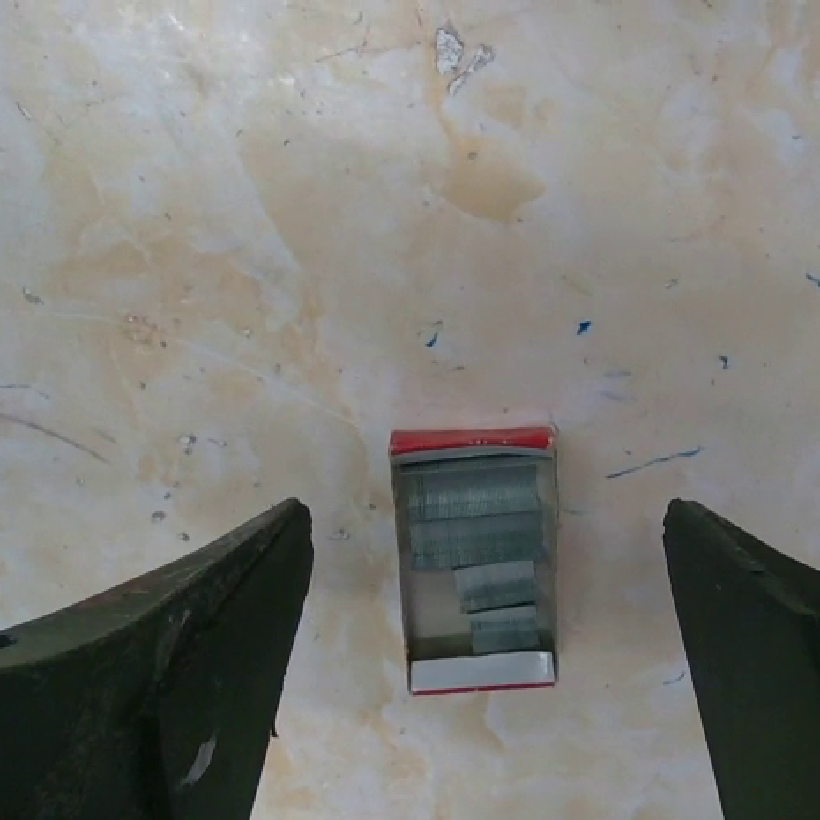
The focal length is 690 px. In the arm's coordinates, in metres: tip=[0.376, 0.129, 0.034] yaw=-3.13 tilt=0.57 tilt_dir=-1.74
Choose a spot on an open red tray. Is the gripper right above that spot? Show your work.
Open red tray: at (471, 438)
Going straight down, the gripper lands at: (485, 491)
Gap right in the picture ≈ -0.004 m
Gap up in the picture ≈ 0.014 m
Picture right, in the arm's axes = (cos(yaw), sin(yaw)) = (cos(-3.13), sin(-3.13)) = (-1.000, -0.012)
Picture up, in the arm's axes = (-sin(yaw), cos(yaw)) = (0.012, -1.000)
Move = gap right × picture right + gap up × picture up = -0.004 × (-1.000, -0.012) + 0.014 × (0.012, -1.000) = (0.004, -0.014) m
Target = tip + move = (0.376, 0.129) + (0.004, -0.014) = (0.380, 0.115) m
Length of the move = √(0.004² + (-0.014)²) = 0.015 m
Lined up (within 0.02 m)? 0.015 < 0.02, so yes
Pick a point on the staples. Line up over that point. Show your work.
Staples: at (475, 544)
Going straight down, the gripper lands at: (485, 491)
Gap right in the picture ≈ -0.003 m
Gap up in the picture ≈ -0.013 m
Picture right, in the arm's axes = (cos(yaw), sin(yaw)) = (cos(-3.13), sin(-3.13)) = (-1.000, -0.012)
Picture up, in the arm's axes = (-sin(yaw), cos(yaw)) = (0.012, -1.000)
Move = gap right × picture right + gap up × picture up = -0.003 × (-1.000, -0.012) + (-0.013) × (0.012, -1.000) = (0.003, 0.013) m
Target = tip + move = (0.376, 0.129) + (0.003, 0.013) = (0.379, 0.142) m
Length of the move = √(0.003² + 0.013²) = 0.013 m
Lined up already (within 0.02 m)? 0.013 < 0.02, so yes
